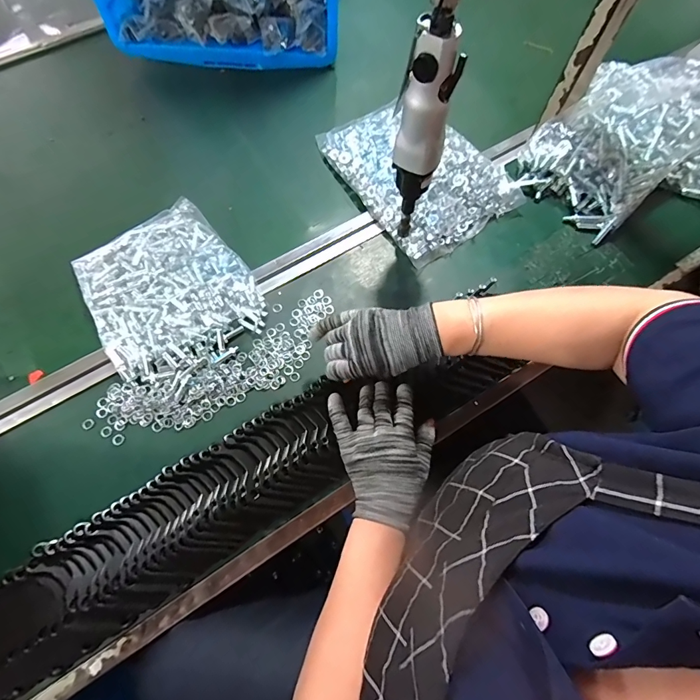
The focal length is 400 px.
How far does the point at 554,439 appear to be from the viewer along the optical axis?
0.288 meters

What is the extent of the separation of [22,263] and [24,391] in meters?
0.197

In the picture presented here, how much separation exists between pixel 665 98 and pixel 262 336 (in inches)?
26.23

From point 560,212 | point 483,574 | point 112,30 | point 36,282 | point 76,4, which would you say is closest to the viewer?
point 483,574

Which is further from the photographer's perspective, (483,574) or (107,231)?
(107,231)

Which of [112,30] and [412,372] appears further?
[112,30]

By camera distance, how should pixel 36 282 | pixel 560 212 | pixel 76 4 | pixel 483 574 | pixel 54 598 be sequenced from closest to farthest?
pixel 483 574, pixel 54 598, pixel 36 282, pixel 560 212, pixel 76 4

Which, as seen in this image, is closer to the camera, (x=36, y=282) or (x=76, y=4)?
(x=36, y=282)

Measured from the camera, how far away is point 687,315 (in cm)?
31.7

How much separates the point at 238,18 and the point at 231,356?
0.593m

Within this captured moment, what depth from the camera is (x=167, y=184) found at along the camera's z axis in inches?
23.64

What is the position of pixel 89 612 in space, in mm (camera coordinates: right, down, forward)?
(-255, 257, 389)

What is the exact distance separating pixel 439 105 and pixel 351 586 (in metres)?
0.465

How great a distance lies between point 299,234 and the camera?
583 millimetres

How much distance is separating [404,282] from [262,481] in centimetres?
31.8

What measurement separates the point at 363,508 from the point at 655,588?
0.276m

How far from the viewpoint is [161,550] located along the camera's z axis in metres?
0.408

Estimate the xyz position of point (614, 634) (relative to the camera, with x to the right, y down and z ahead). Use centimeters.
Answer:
(12.0, 12.9, 18.0)

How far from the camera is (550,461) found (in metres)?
0.278

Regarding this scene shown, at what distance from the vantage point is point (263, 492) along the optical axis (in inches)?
16.98

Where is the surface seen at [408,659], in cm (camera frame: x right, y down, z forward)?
(3.6, 19.3, 24.7)

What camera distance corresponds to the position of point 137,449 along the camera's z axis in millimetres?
473

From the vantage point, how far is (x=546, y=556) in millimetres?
226
